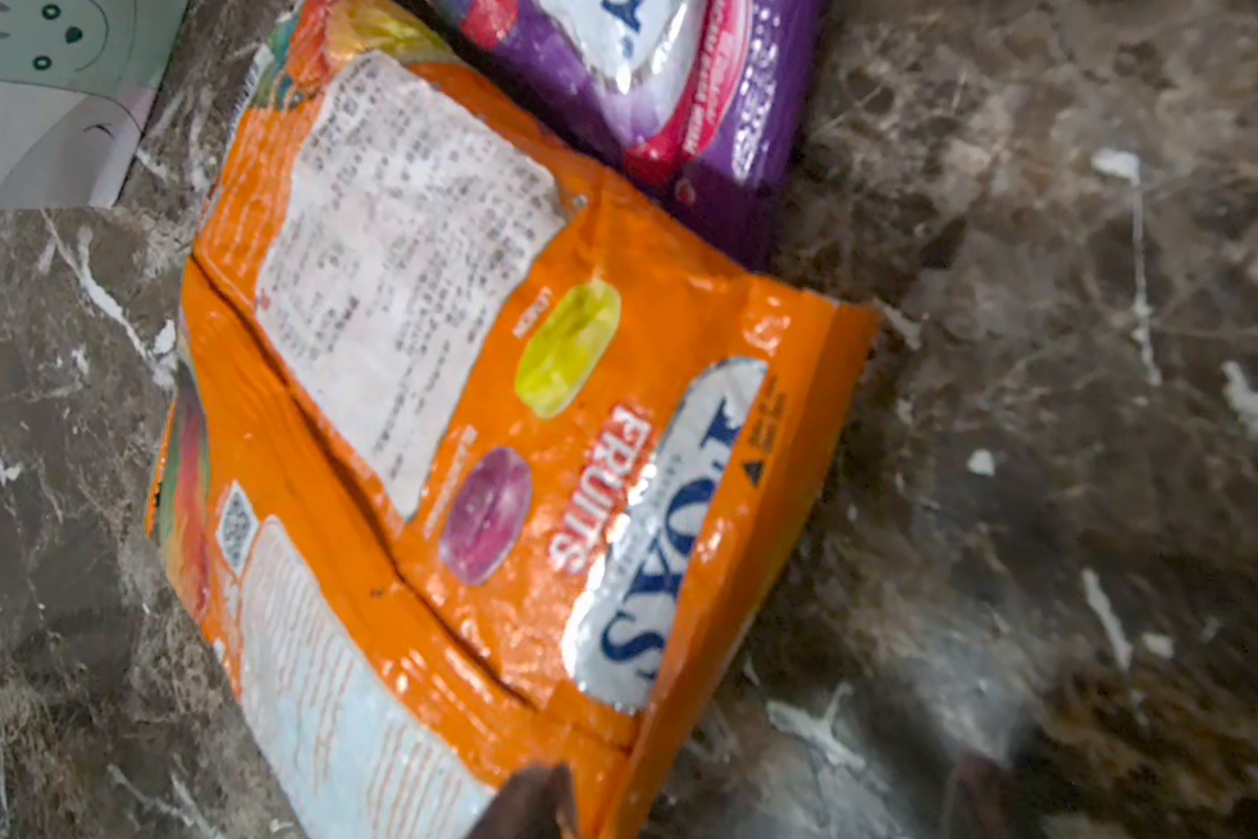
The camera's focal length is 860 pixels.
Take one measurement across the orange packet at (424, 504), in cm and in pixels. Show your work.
Actual span ≈ 11.1 cm
Opposite edges: (281, 785), (599, 164)
Apparent span = √((599 - 281)² + (785 - 164)²) = 698 px
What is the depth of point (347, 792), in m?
0.128
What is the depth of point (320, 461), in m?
0.130
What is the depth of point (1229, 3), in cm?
9.3
